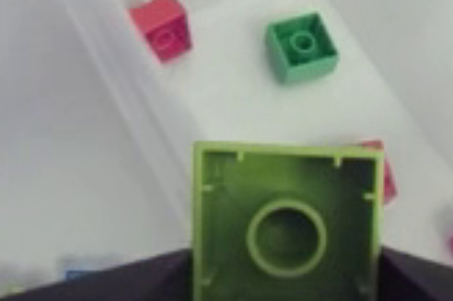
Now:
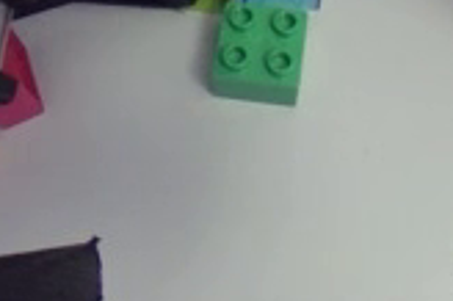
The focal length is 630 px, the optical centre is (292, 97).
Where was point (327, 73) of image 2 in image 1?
out of view
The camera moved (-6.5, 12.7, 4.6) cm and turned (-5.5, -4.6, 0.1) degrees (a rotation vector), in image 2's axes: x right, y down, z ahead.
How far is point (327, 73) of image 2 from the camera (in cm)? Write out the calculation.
Match in image 1: out of view, so can't triangulate
Depth by eye ≈ 24.6 cm
